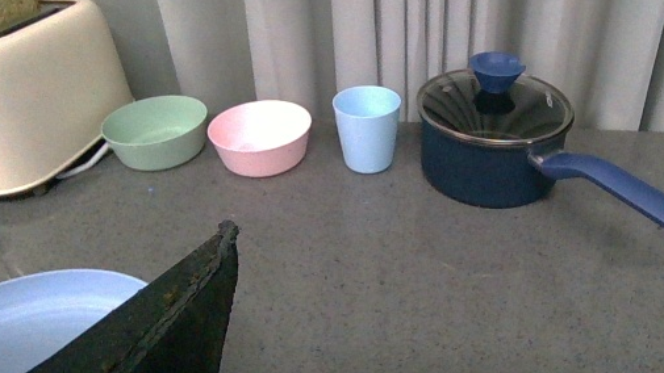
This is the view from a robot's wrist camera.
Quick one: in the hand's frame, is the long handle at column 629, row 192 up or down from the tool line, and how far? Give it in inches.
down by 7.0 in

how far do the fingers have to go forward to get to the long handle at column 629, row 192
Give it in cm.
~25.6 cm

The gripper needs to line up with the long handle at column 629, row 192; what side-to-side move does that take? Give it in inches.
right by 6.5 in

